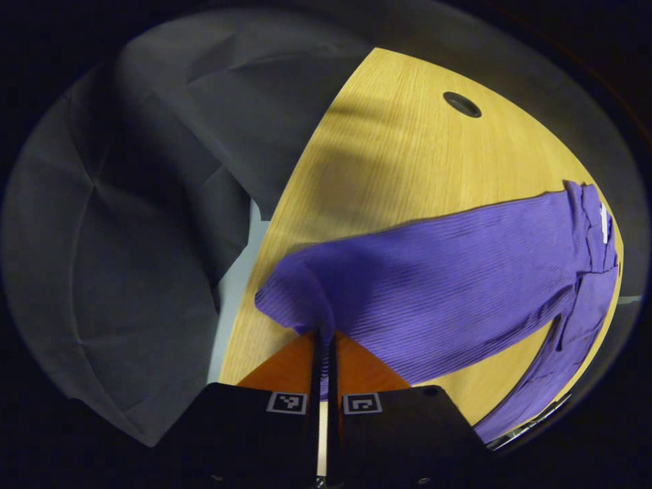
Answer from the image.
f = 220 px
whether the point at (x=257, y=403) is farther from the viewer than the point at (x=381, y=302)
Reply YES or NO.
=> NO
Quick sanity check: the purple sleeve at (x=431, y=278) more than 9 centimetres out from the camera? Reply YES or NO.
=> YES
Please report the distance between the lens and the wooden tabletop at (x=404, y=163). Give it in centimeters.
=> 16.2 centimetres
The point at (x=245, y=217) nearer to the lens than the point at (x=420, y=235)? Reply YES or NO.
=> NO
